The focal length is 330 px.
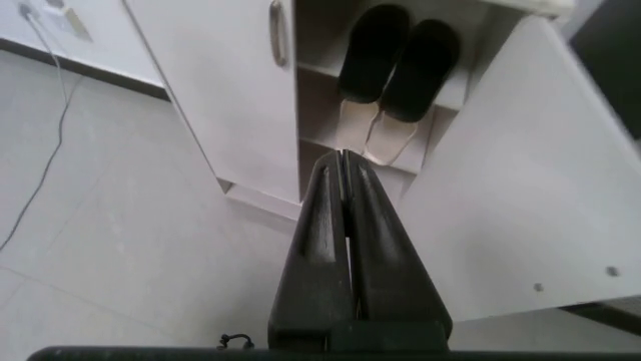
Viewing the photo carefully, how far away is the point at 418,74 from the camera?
1.789ft

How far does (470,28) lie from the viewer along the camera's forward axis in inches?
21.66

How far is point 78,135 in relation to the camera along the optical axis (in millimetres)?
1186

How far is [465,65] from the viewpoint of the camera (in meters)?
0.58

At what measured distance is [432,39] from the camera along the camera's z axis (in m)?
0.54

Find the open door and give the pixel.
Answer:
(521, 181)

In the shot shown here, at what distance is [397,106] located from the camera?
1.835 ft

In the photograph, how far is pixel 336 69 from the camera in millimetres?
586

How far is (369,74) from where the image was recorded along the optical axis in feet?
1.83
